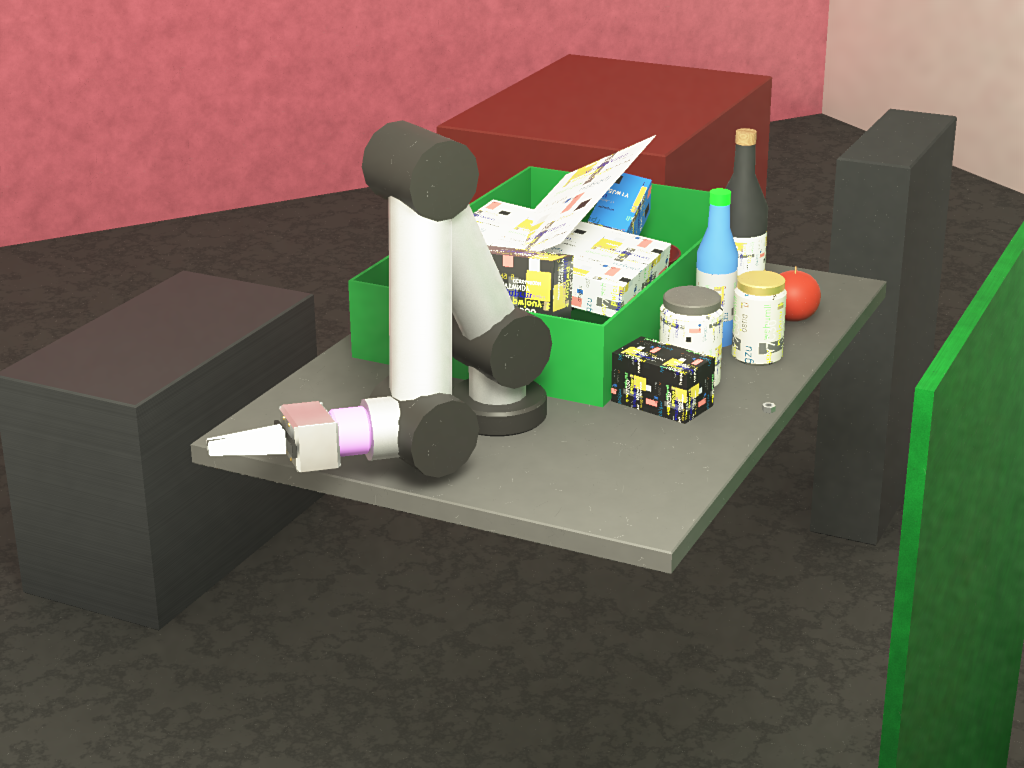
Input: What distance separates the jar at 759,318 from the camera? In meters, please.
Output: 2.49m
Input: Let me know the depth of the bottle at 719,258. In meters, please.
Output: 2.53m
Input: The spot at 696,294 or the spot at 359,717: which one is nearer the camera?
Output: the spot at 696,294
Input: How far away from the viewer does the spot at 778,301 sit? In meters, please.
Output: 2.49m
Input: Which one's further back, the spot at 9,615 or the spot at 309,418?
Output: the spot at 9,615
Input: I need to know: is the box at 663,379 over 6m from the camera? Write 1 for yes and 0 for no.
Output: 0
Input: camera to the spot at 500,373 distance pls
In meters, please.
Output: 2.28m
